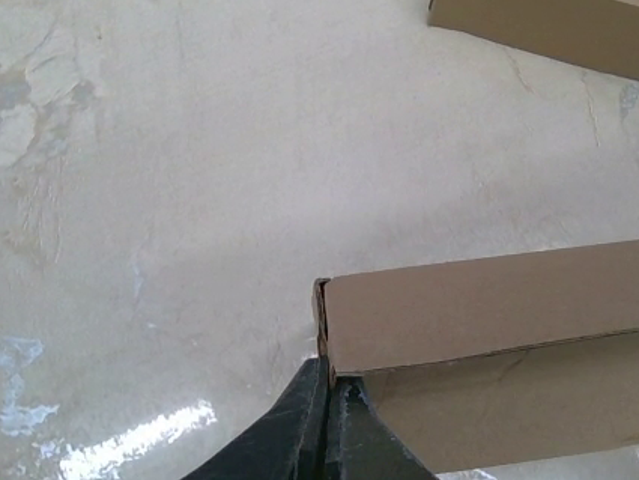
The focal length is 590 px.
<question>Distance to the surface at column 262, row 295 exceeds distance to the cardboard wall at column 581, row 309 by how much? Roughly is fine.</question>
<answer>21 cm</answer>
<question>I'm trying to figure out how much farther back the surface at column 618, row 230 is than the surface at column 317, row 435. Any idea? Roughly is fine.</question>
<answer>27 cm</answer>
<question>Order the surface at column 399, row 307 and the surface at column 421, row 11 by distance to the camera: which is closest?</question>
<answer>the surface at column 399, row 307</answer>
